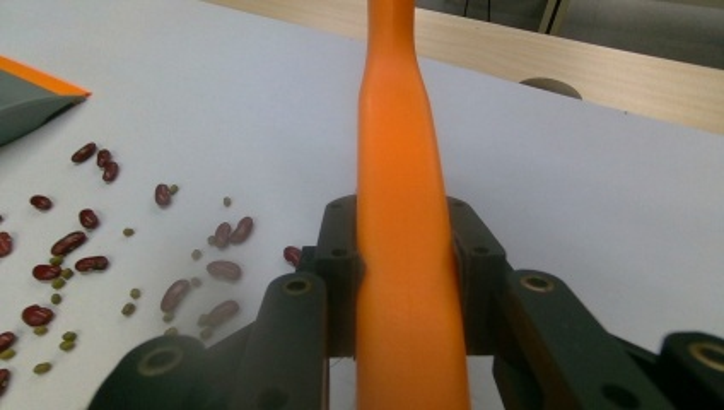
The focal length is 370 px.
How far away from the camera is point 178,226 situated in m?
0.202

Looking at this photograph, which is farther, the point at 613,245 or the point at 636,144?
the point at 636,144

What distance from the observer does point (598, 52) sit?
0.296 metres

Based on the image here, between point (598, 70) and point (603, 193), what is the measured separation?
141mm

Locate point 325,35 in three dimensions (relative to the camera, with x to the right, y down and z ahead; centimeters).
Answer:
(-2.9, -13.8, 30.1)

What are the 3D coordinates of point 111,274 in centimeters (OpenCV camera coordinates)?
(-12.7, 3.6, 18.8)

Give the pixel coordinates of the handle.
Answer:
(405, 231)

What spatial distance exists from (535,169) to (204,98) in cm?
22.6

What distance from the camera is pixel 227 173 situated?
0.728ft

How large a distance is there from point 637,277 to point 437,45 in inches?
9.18

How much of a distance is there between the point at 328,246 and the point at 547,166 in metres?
0.170

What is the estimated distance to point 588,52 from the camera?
0.975 ft

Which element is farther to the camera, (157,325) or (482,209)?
(482,209)

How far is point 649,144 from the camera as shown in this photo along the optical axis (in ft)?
0.688

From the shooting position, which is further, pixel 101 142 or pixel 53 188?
pixel 101 142

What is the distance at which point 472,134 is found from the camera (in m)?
0.225

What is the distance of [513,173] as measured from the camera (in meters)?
0.205

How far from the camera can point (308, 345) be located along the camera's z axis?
0.056 m
